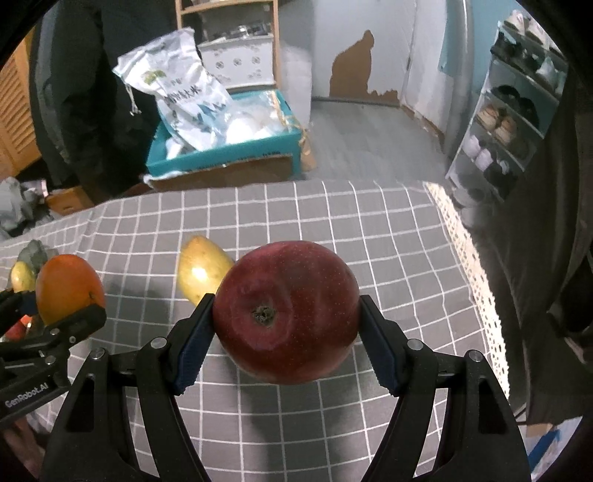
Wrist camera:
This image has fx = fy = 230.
**Can you estimate how far the mango @ (201, 270) is from the spot at pixel (368, 376), in inches? Round it. Reply in plain English.**
Around 8 inches.

**the red apple @ (285, 313) or the mango @ (201, 270) nearer to camera
Reply in plain English.**
The red apple is closest.

**Estimate how far from the lens the spot at pixel (146, 190) is. Report lengths in inches. Round it. Reply in plain English.**
Roughly 26 inches.

